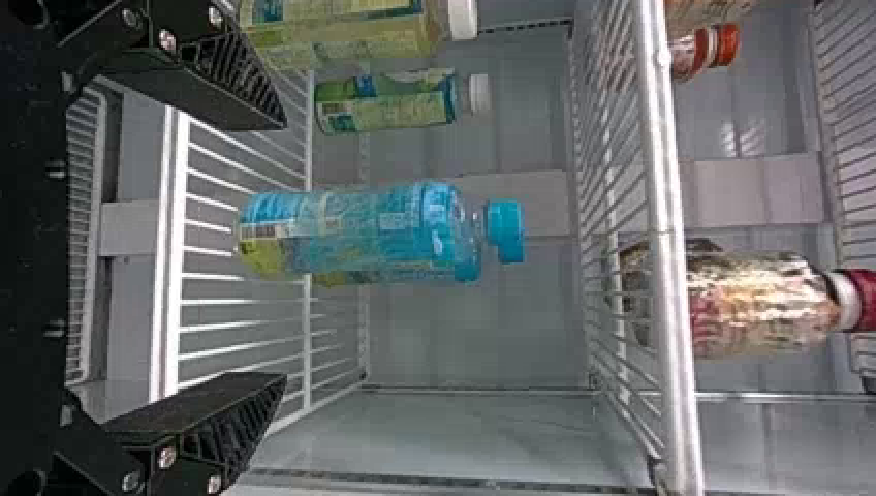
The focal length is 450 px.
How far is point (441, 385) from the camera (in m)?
0.575
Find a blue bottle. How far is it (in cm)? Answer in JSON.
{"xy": [397, 232], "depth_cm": 30.5}
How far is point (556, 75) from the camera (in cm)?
59.9
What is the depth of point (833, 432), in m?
0.355
